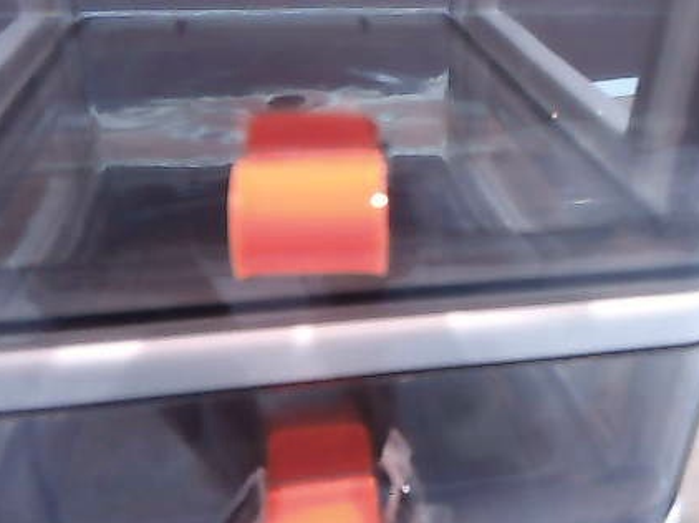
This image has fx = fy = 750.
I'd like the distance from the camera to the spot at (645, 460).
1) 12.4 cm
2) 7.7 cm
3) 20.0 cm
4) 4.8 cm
1)
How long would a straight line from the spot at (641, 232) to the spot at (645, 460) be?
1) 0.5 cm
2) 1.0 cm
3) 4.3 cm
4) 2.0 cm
3)
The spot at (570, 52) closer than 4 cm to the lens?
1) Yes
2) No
2)
